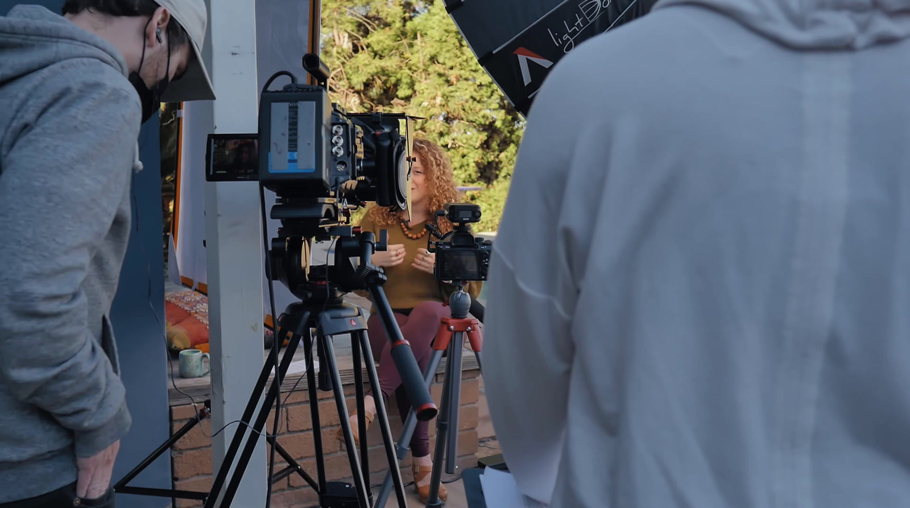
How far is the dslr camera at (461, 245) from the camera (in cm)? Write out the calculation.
Opposite edges: (459, 202), (459, 285)
Actual size: about 28.2 cm
Apparent size = 285 - 202 = 83 px
Focal length: about 650 px
Distance from the camera = focal length * actual size / apparent size = 650 * 28.2 / 83 = 220.8 cm
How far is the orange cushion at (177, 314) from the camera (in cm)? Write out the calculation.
Opposite edges: (165, 314), (190, 314)
Actual size: about 12.8 cm
Apparent size = 190 - 165 = 25 px
Distance from the camera = focal length * actual size / apparent size = 650 * 12.8 / 25 = 332.8 cm
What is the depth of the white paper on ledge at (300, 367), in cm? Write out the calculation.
Opposite edges: (287, 368), (318, 364)
Actual size: about 14.0 cm
Apparent size = sqrt((318 - 287)^2 + (368 - 364)^2) = 31 px
Distance from the camera = focal length * actual size / apparent size = 650 * 14.0 / 31 = 293.5 cm
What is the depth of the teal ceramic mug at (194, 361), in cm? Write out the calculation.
Opposite edges: (178, 363), (209, 363)
Actual size: about 12.8 cm
Apparent size = 209 - 178 = 31 px
Distance from the camera = focal length * actual size / apparent size = 650 * 12.8 / 31 = 268.4 cm
